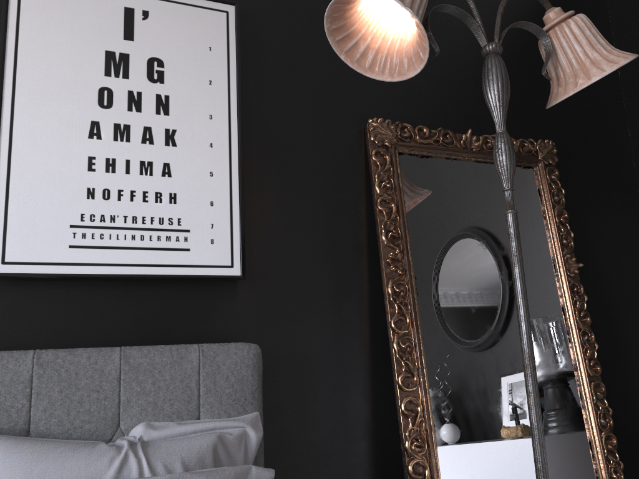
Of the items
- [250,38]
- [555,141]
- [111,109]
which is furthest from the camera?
[555,141]

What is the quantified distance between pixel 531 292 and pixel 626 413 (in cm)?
78

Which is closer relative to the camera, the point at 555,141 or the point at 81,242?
the point at 81,242

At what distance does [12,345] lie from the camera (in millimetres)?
1670

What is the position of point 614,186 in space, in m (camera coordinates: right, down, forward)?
(1.49, -0.33, 2.79)

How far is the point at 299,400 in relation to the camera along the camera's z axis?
77.4 inches

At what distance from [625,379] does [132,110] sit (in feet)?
7.93

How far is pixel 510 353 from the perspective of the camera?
2.22m

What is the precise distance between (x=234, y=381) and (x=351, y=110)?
3.94 feet

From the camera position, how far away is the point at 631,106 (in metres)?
2.90

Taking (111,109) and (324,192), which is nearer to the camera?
(111,109)

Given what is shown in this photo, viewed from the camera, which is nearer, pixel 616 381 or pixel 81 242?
pixel 81 242

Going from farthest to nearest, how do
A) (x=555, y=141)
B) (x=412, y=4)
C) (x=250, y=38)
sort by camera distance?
(x=555, y=141), (x=250, y=38), (x=412, y=4)

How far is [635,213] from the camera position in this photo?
281 cm

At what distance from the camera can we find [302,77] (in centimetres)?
224

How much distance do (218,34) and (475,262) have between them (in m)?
1.35

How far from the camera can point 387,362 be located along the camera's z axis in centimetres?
213

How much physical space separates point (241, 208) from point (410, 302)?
72 centimetres

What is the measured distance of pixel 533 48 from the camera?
2.77m

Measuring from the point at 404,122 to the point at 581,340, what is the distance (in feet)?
3.92

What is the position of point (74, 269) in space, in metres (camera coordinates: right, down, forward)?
(-0.77, 0.06, 1.73)

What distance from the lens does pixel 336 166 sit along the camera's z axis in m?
2.21

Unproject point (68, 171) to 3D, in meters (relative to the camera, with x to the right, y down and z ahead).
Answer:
(-0.81, -0.25, 1.78)
